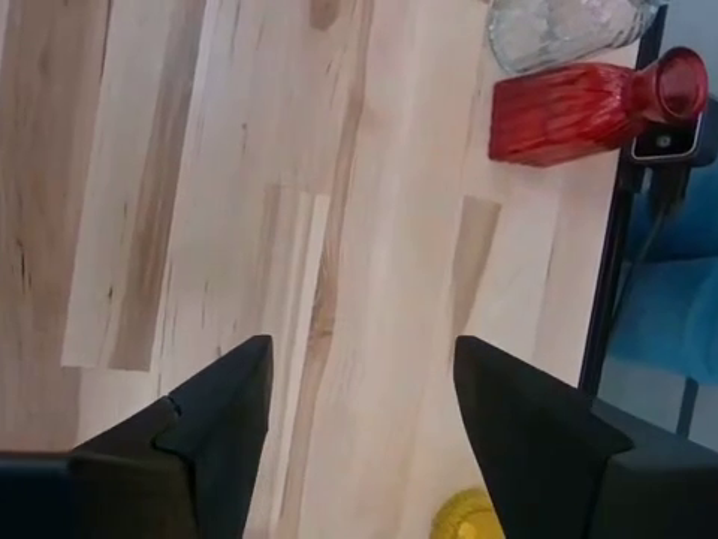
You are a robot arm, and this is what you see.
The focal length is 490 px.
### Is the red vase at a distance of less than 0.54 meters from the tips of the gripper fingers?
Yes.

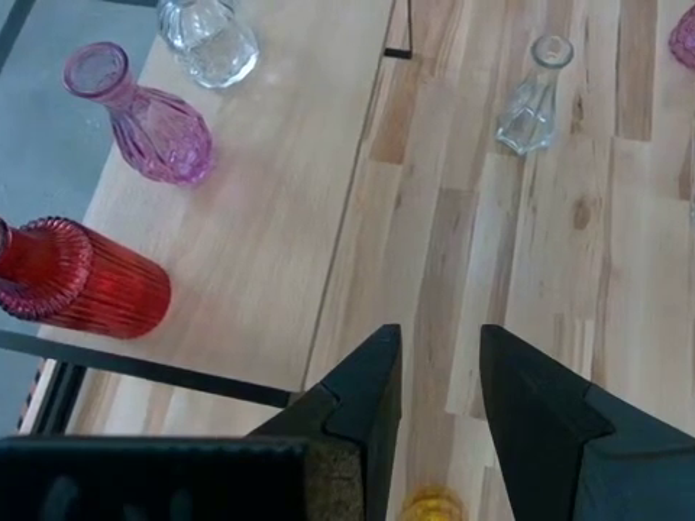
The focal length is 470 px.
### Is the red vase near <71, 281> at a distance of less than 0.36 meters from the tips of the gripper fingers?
Yes.

